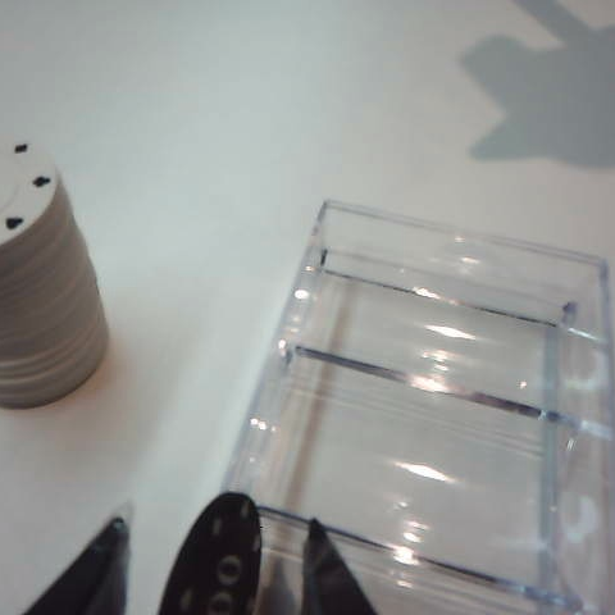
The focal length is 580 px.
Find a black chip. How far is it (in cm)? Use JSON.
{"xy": [218, 569], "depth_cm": 9.7}
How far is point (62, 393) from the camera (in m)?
0.15
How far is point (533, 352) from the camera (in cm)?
16.2
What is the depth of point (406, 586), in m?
0.13
